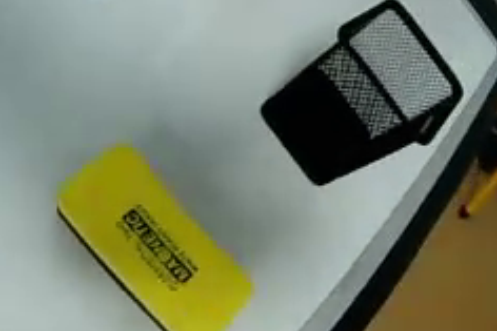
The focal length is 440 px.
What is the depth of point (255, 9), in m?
0.340
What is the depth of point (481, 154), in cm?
178.8
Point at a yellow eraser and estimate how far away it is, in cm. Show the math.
Position in the image: (116, 205)
Edges: (84, 168), (224, 325)
Size in the image = sqrt((224 - 84)**2 + (325 - 168)**2) = 210 px
Physical size ~ 10.7 cm
Distance from the camera = focal length * physical size / size in the image = 440 * 10.7 / 210 = 22.4 cm
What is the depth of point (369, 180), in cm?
33.5
